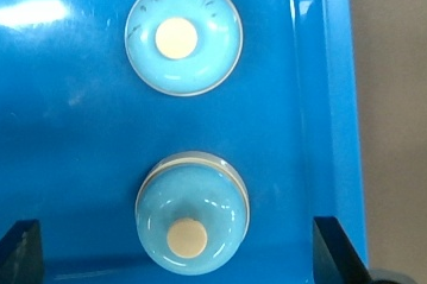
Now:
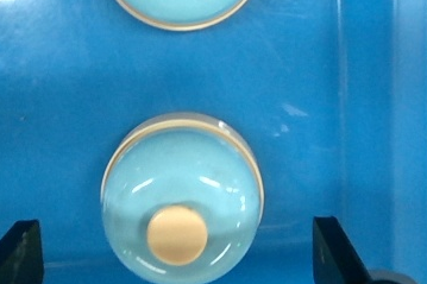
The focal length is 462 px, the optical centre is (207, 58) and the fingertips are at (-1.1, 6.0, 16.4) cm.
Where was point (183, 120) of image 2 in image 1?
[190, 158]
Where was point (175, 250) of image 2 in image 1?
[186, 248]
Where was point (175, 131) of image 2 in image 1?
[185, 166]
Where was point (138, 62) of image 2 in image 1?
[158, 117]
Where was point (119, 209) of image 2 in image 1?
[148, 221]
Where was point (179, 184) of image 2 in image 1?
[188, 204]
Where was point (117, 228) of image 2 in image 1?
[146, 235]
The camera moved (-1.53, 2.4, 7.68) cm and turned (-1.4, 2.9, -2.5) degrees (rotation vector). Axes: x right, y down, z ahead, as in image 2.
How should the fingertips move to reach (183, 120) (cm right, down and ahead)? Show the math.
In image 1: (190, 158)
Lens distortion: small
Corrected for the turn = (190, 158) rotated by (1.4, -2.9, 2.5) degrees = (163, 145)
Parallax in y = 145 - 120 = 25 px
Pixels from centre = 145 - 58 = 87 px
Depth = (focal length * move down - pixels from centre * move ahead) / parallax = (462 * 2.4 - 87 * 7.68) / 25 = (1108.8 - 668.16) / 25 = 440.64 / 25 = 17.6 cm
Right of the camera = (x - centre x) * depth / focal length = (183 - 207) * 17.6 / 462 = -0.9 cm
Down from the camera = (y - centre y) * depth / focal length = (120 - 58) * 17.6 / 462 = 2.4 cm
From the fingertips = (right, down, depth) - fingertips = (-0.9, 2.4, 17.6) - (-1.1, 6.0, 16.4) = (0.2, -3.6, 1.2) cm
Would closing now pinch that exact spot? no
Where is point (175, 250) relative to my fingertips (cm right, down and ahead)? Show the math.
In image 1: (186, 248)
Lens distortion: small
Corrected for the turn = (186, 248) rotated by (1.4, -2.9, 2.5) degrees = (155, 234)
Parallax in x = 155 - 175 = -20 px
Pixels from centre = 155 - 207 = -52 px
Depth = (focal length * move right - pixels from centre * move ahead) / parallax = (462 * (-1.53) - (-52) * 7.68) / (-20) = (-706.86 - (-399.36)) / (-20) = -307.5 / (-20) = 15.4 cm
Right of the camera = (x - centre x) * depth / focal length = (175 - 207) * 15.4 / 462 = -1.1 cm
Down from the camera = (y - centre y) * depth / focal length = (250 - 58) * 15.4 / 462 = 6.4 cm
From the fingertips = (right, down, depth) - fingertips = (-1.1, 6.4, 15.4) - (-1.1, 6.0, 16.4) = (0.0, 0.4, -1.0) cm
Would closing now pinch that exact spot? yes
